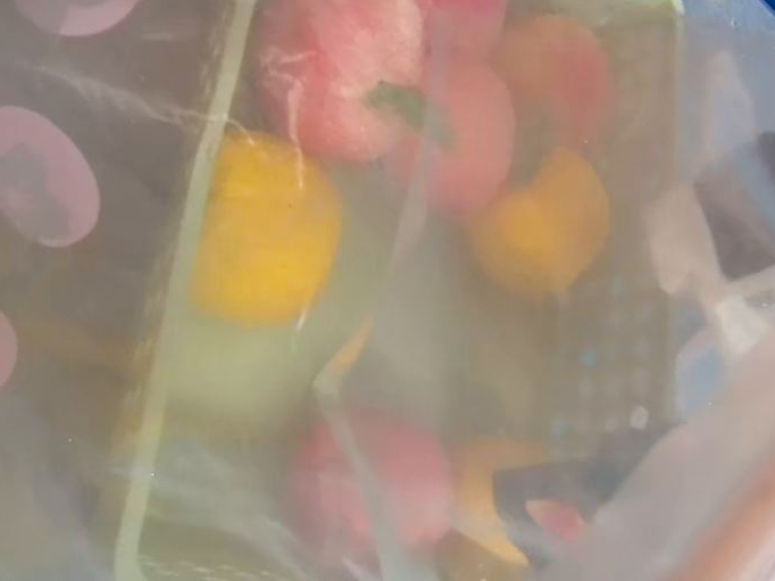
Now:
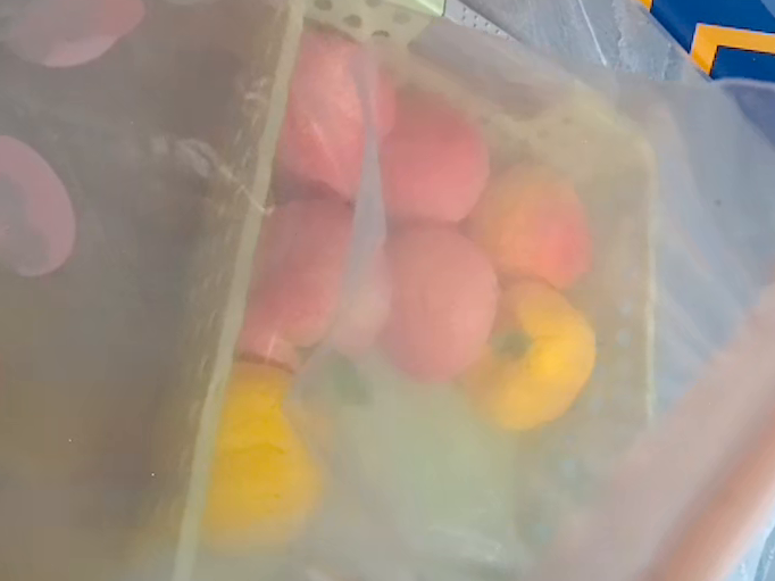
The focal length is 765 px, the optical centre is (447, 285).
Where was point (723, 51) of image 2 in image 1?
out of view
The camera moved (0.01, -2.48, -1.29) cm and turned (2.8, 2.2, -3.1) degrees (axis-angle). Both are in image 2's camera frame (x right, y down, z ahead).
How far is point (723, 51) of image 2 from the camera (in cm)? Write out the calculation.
Match in image 1: out of view, so can't triangulate
Depth ≈ 63.5 cm
